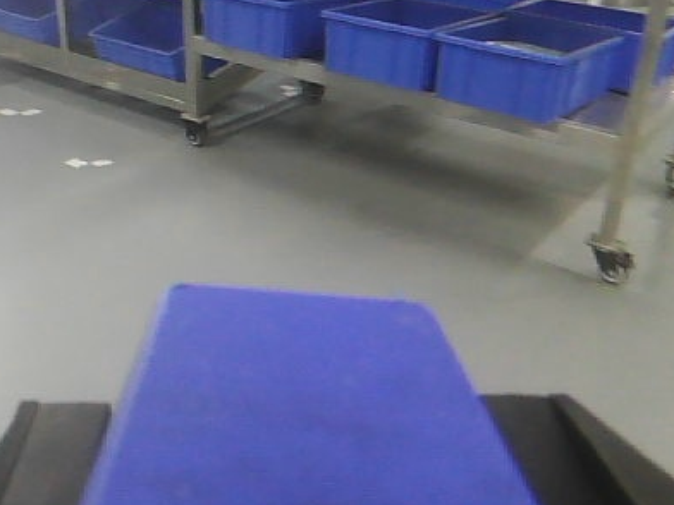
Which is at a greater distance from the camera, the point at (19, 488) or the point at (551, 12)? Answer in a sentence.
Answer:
The point at (551, 12), it's more distant.
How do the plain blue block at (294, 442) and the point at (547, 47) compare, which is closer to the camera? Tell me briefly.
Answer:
Closer: the plain blue block at (294, 442)
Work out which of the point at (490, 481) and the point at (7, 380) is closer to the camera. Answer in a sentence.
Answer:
The point at (490, 481) is the nearer one.
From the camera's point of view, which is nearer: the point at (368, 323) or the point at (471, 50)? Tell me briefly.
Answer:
Closer: the point at (368, 323)
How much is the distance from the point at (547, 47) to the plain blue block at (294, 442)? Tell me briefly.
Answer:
Around 97.4 in.
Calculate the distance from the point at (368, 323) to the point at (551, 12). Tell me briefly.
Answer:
101.2 in or so.
